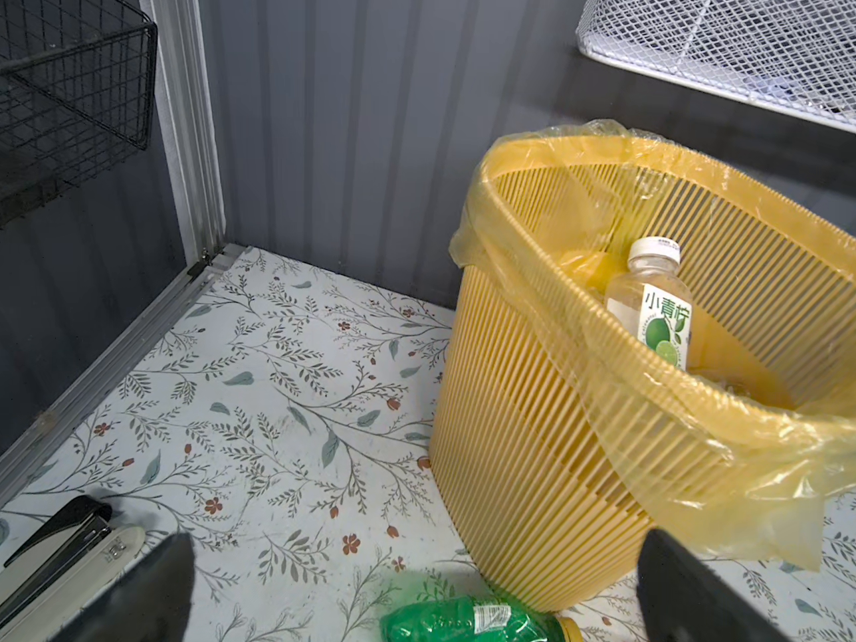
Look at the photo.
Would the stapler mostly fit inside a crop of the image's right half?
No
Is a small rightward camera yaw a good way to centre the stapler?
No
